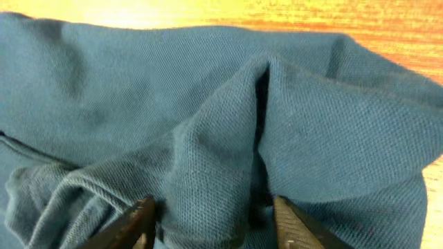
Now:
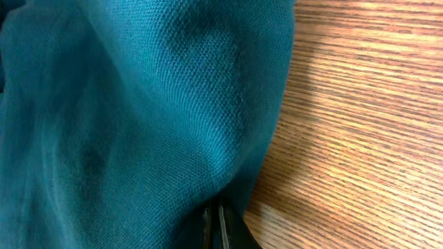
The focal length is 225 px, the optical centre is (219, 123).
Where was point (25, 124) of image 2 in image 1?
out of view
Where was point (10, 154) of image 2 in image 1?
out of view
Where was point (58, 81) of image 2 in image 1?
out of view
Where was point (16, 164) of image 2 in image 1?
out of view
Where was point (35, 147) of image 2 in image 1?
out of view
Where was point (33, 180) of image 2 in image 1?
out of view
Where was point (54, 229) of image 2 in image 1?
out of view
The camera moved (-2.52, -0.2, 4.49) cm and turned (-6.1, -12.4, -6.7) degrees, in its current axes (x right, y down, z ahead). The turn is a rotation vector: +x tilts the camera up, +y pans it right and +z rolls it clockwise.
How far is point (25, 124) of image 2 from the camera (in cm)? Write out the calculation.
In image 1: out of view, so can't triangulate
Depth ≈ 14.0 cm
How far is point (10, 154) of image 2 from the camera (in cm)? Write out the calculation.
In image 1: out of view, so can't triangulate
Depth ≈ 14.3 cm
